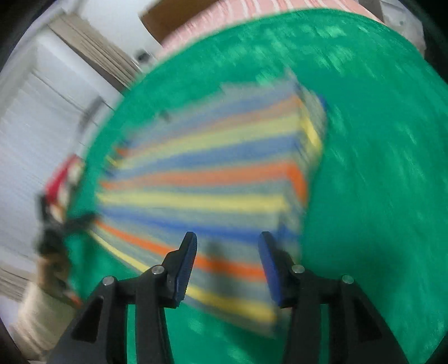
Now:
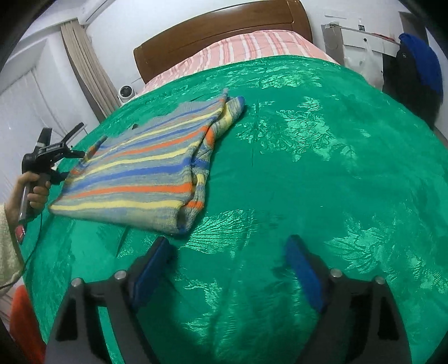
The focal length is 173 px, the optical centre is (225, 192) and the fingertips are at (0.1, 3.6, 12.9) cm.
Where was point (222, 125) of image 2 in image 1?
[311, 154]
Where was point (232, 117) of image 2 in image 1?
[320, 138]
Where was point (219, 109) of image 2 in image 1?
[300, 118]
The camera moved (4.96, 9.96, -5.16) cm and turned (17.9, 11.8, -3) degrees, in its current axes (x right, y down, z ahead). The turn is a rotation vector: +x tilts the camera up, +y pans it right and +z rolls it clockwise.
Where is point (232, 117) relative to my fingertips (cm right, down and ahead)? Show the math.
Same point in image 1: (320, 138)
Lens distortion: large, but it mostly cancels out here
Corrected for the turn = (320, 138) rotated by (-17.9, -11.8, 3) degrees = (276, 199)
Shift in y = 199 − 117 = 82 px
Pixels from centre = 199 − 192 = 7 px
Depth = (focal length × move down − pixels from centre × move ahead) ÷ shift = (173 × 9.96 − 7 × (-5.16)) ÷ 82 = (1723.08 − (-36.12)) ÷ 82 = 1759.2 ÷ 82 = 21.5 cm
Right of the camera ≈ 0.9 cm
Down from the camera ≈ -10.1 cm
Offset = (right, down, depth) − fingertips = (0.9, -10.1, 21.5) − (0.1, 3.6, 12.9) = (0.8, -13.7, 8.6) cm
Between the fingers? no
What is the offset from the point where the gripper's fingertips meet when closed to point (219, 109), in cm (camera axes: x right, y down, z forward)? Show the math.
Same point in image 1: (300, 118)
Lens distortion: large, but it mostly cancels out here
Corrected for the turn = (300, 118) rotated by (-17.9, -11.8, 3) degrees = (259, 181)
Shift in y = 181 − 109 = 72 px
Pixels from centre = 181 − 192 = -11 px
Depth = (focal length × move down − pixels from centre × move ahead) ÷ shift = (173 × 9.96 − (-11) × (-5.16)) ÷ 72 = (1723.08 − 56.76) ÷ 72 = 1666.32 ÷ 72 = 23.1 cm
Right of the camera ≈ -0.9 cm
Down from the camera ≈ -12.2 cm
Offset = (right, down, depth) − fingertips = (-0.9, -12.2, 23.1) − (0.1, 3.6, 12.9) = (-1.0, -15.8, 10.2) cm
Between the fingers? no
